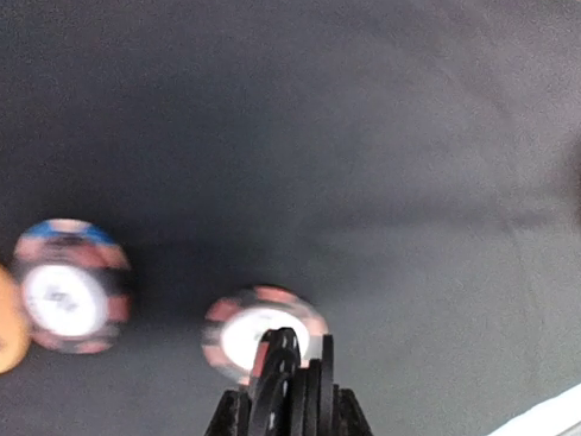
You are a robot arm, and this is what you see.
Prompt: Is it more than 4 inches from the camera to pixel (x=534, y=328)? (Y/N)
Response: Y

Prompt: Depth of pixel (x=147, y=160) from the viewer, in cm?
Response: 12.3 centimetres

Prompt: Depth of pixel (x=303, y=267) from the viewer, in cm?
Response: 13.6 centimetres

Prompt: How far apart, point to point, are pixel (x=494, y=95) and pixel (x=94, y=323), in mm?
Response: 160 millimetres

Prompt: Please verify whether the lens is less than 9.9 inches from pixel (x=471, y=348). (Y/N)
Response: Y

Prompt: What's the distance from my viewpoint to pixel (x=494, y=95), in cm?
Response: 13.0 centimetres

